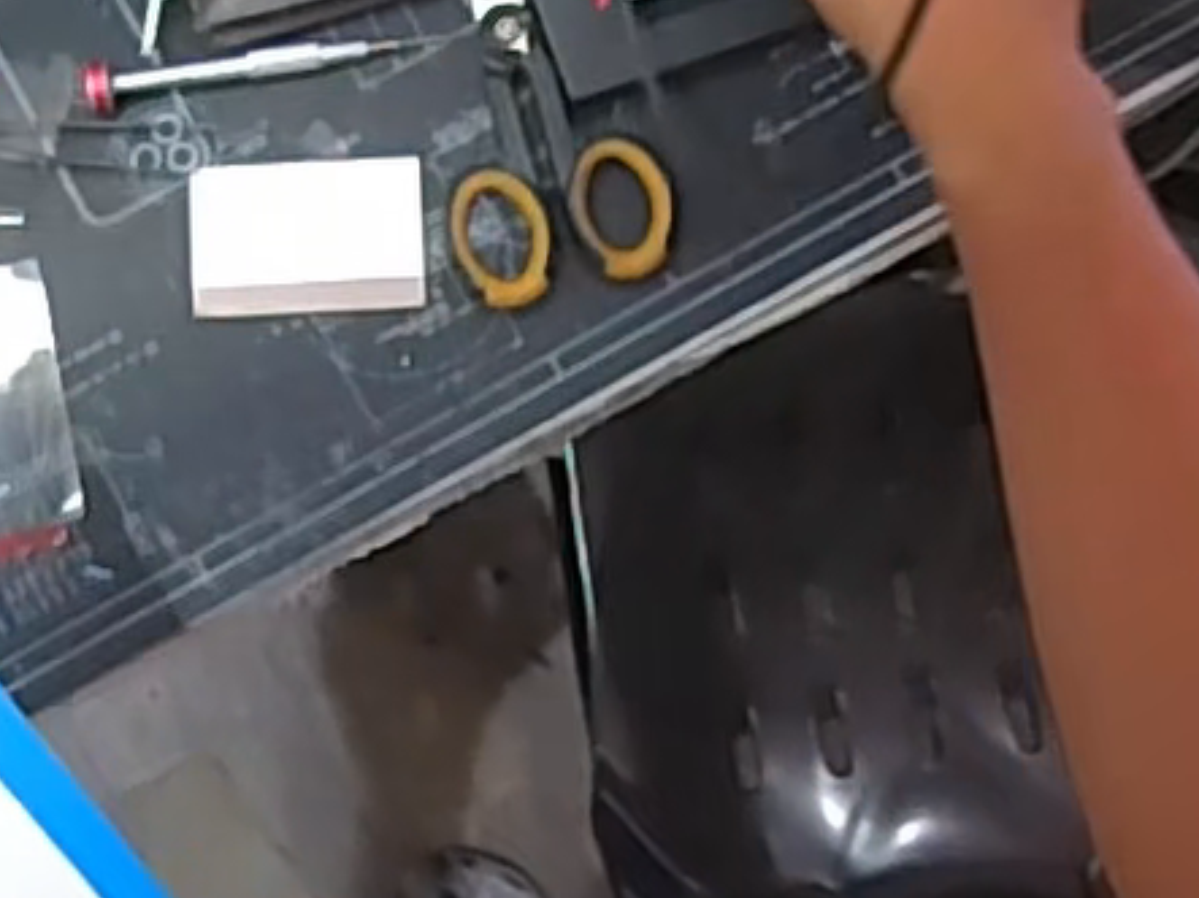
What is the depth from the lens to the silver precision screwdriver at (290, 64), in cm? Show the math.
Opposite edges: (77, 84), (454, 39)
True size across the line of sight: about 12.4 cm
Size in pixels = sqrt((454 - 77)^2 + (84 - 39)^2) = 380 px
Focal length: about 1690 px
Depth = focal length * true size / size in pixels = 1690 * 12.4 / 380 = 55.1 cm
